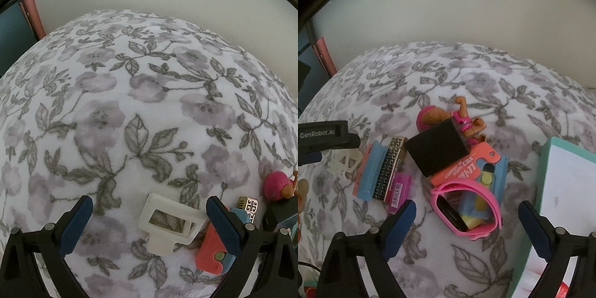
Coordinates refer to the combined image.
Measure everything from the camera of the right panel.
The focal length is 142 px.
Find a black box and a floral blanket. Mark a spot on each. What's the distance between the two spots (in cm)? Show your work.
Black box: at (438, 149), depth ≈ 12.3 cm
Floral blanket: at (486, 75), depth ≈ 22.5 cm
Difference across the image ≈ 16.0 cm
Depth difference = 22.5 - 12.3 = 10.2 cm
Straight-line distance = √(difference across the image² + depth difference²) = √(16.0² + 10.2²) = 19.0 cm
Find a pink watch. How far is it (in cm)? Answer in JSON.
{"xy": [467, 207], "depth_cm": 12.1}
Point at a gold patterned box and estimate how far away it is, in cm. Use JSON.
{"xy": [390, 167], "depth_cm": 13.9}
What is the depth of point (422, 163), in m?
0.127
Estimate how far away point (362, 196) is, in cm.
11.4
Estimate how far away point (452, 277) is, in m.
0.106
